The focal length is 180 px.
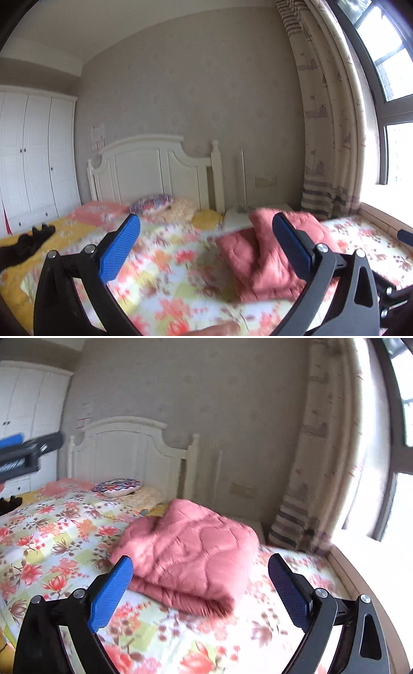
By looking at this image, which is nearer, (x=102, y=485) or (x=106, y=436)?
(x=102, y=485)

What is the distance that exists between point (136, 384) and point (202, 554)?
1621mm

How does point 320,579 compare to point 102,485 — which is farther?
point 102,485

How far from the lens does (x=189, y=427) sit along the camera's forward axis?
1.197m

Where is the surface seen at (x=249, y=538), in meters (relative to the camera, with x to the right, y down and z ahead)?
(0.090, 0.068, 0.354)

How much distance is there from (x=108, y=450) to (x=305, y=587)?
1675 mm

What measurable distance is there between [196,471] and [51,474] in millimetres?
1893

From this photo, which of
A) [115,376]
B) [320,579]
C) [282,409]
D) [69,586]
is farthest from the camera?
[115,376]

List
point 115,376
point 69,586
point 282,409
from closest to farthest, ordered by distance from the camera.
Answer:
1. point 69,586
2. point 282,409
3. point 115,376

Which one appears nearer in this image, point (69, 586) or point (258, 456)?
point (69, 586)

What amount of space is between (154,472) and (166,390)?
688 mm

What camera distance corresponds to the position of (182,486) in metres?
1.285

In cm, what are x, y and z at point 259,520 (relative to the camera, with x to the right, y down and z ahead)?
(38.4, 10.1, 122.8)

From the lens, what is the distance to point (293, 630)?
233 millimetres

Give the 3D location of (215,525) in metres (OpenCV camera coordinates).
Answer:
(0.019, 0.040, 0.358)

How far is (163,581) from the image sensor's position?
0.234m

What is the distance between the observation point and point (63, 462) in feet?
5.052

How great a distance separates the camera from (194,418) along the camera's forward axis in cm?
117.2

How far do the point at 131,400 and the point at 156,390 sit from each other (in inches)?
9.76

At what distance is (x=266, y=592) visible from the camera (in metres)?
0.338

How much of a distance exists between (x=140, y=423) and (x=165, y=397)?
0.952 feet

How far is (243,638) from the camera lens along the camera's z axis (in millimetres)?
222

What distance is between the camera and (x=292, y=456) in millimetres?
1068
